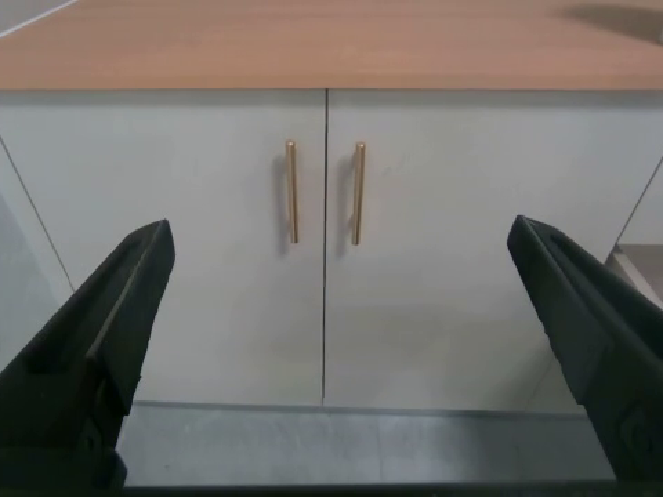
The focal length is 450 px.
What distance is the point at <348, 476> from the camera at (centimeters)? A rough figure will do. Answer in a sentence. The camera sees the point at <348, 476> at a depth of 87 cm.
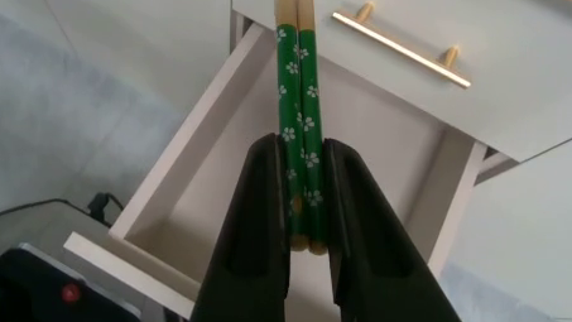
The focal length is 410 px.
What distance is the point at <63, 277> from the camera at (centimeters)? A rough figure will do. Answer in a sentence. The camera sees the point at <63, 277> at a depth of 66 cm.
